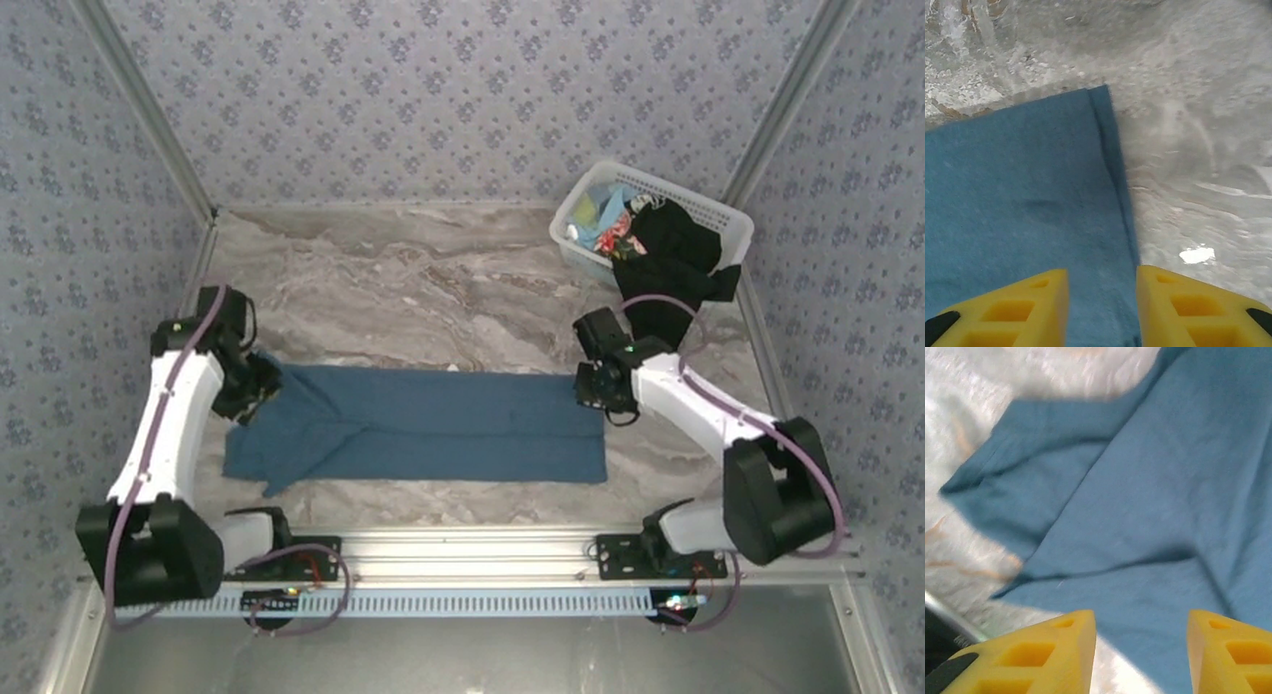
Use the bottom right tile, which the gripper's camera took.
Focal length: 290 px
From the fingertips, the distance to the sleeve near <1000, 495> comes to 14.9 centimetres.
